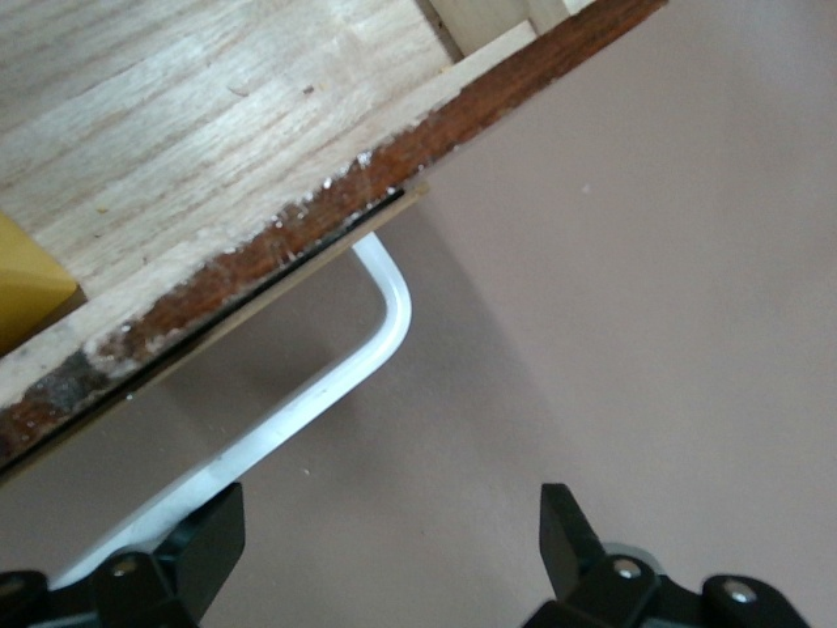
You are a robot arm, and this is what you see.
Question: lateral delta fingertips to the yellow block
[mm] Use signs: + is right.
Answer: -86

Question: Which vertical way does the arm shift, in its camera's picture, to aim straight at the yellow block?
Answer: up

